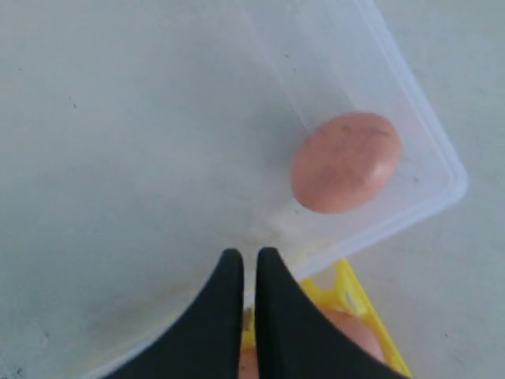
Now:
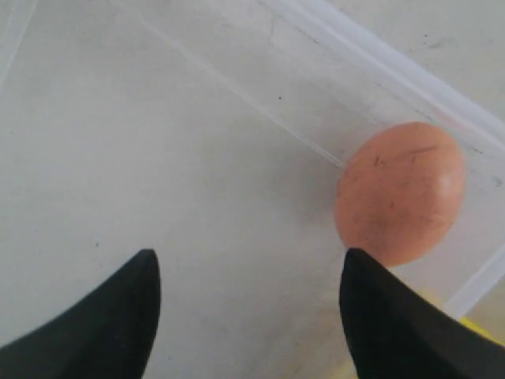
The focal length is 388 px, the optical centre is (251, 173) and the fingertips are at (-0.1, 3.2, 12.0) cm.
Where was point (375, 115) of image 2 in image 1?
[349, 101]
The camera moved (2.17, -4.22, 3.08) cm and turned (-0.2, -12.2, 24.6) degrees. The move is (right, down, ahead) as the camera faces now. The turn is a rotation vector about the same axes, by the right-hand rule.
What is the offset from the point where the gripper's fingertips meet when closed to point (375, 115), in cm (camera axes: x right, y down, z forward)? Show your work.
Same point in image 1: (349, 101)
Lens distortion: small
Corrected for the turn = (349, 101) rotated by (0.2, 12.2, -24.6) degrees = (397, 39)
Parallax in y = 39 − 115 = -76 px
Pixels from centre = 39 − 173 = -134 px
Depth = (focal length × move down − pixels from centre × move ahead) / parallax = (388 × (-4.22) − (-134) × 3.08) / (-76) = (-1637.36 − (-412.72)) / (-76) = -1224.64 / (-76) = 16.1 cm
Right of the camera = (x − centre x) × depth / focal length = (375 − 251) × 16.1 / 388 = 5.1 cm
Down from the camera = (y − centre y) × depth / focal length = (115 − 173) × 16.1 / 388 = -2.4 cm
From the fingertips = (right, down, depth) − fingertips = (5.1, -2.4, 16.1) − (-0.1, 3.2, 12.0) = (5.2, -5.6, 4.1) cm
If I closed now, would that point be between the fingertips? no
